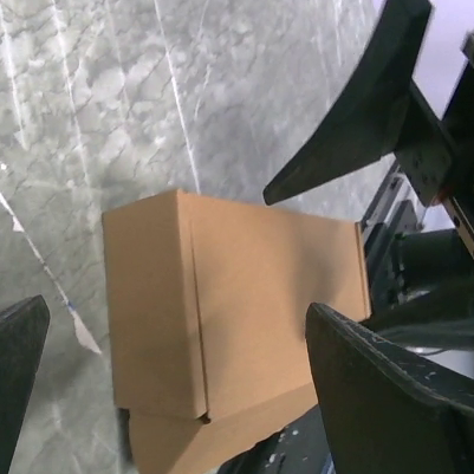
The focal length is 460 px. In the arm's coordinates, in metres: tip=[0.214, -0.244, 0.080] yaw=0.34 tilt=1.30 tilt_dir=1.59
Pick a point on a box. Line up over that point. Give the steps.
Box: at (215, 279)
Going straight down, the gripper lands at: (56, 326)
Gap right in the picture: about 0.040 m
Gap up in the picture: about 0.020 m
Picture right, in the arm's axes = (cos(yaw), sin(yaw)) = (cos(0.34), sin(0.34)) = (0.943, 0.333)
Picture up, in the arm's axes = (-sin(yaw), cos(yaw)) = (-0.333, 0.943)
Move = gap right * picture right + gap up * picture up = 0.040 * (0.943, 0.333) + 0.020 * (-0.333, 0.943) = (0.031, 0.032) m
New position = tip + move = (0.214, -0.244) + (0.031, 0.032) = (0.245, -0.212) m
Length of the move = sqrt(0.031^2 + 0.032^2) = 0.045 m
Already lined up (within 0.02 m)? 0.045 >= 0.02, so no
